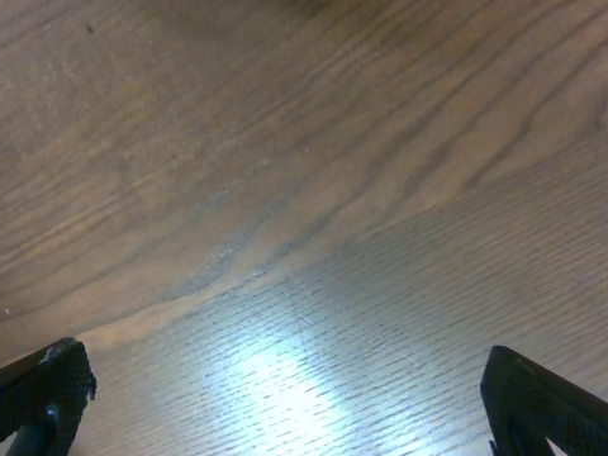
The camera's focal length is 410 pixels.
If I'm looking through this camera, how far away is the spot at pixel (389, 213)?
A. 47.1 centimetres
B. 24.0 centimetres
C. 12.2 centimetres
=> B
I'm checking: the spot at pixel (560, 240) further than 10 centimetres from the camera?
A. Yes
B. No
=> A
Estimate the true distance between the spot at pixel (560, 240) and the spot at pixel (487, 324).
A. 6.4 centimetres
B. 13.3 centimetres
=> A
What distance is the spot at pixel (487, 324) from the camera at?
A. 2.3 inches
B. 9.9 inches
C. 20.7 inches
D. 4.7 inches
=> B
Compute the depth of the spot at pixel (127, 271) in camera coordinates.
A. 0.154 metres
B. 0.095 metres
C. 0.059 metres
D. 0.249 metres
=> D
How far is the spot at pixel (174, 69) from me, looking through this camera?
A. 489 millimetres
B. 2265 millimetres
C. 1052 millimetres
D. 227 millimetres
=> D
